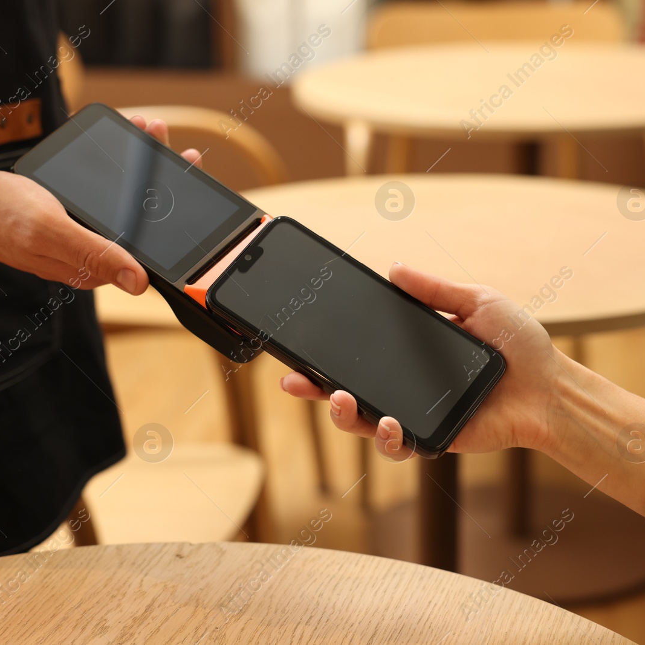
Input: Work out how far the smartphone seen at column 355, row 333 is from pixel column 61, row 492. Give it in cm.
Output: 24.7 centimetres.
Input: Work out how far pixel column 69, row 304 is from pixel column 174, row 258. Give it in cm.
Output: 14.5 centimetres.
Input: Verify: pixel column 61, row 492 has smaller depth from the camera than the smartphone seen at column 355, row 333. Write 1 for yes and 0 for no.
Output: 0
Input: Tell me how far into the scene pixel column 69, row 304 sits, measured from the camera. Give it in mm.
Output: 855 millimetres.
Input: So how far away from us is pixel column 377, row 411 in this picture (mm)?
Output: 681 millimetres.
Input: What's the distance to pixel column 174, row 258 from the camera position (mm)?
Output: 732 millimetres.
